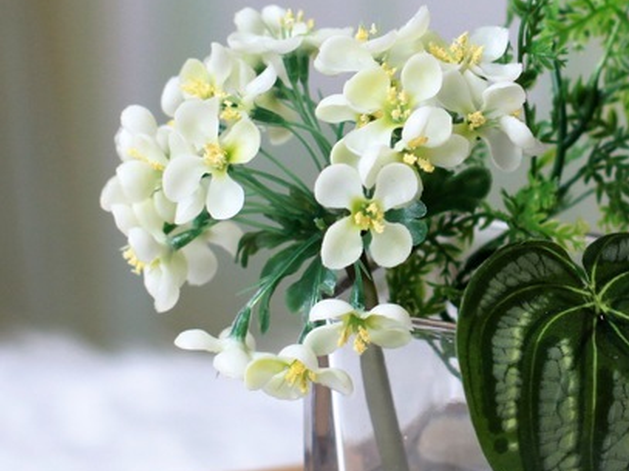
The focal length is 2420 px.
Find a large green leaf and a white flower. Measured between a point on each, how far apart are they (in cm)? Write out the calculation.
Large green leaf: at (618, 391), depth ~ 47.3 cm
White flower: at (207, 161), depth ~ 48.1 cm
Gap across the image ~ 9.3 cm
Depth gap = 48.1 - 47.3 = 0.8 cm
Straight-line distance = sqrt(gap across the image**2 + depth gap**2) = sqrt(9.3**2 + 0.8**2) = 9.3 cm
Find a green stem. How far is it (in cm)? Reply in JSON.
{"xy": [384, 410], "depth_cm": 51.1}
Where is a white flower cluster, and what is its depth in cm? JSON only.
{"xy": [357, 179], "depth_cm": 47.3}
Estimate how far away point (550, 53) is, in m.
0.498
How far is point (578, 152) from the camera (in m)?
0.553
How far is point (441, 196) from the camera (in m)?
0.524
